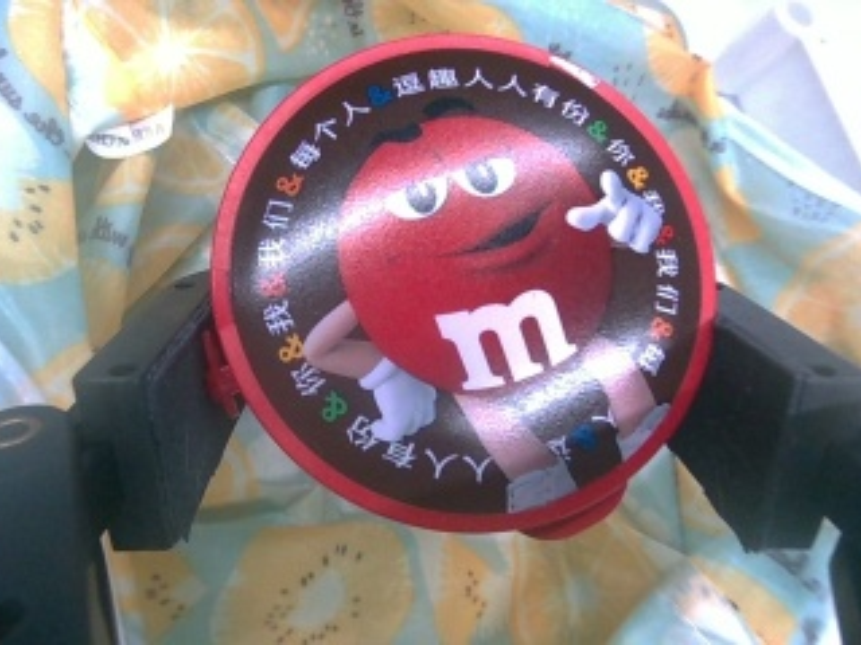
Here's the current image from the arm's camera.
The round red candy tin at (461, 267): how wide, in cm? Approx. 6.1 centimeters.
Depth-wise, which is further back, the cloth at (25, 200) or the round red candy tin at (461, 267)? The cloth.
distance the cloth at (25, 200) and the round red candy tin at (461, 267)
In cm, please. Approx. 9.3 centimeters.
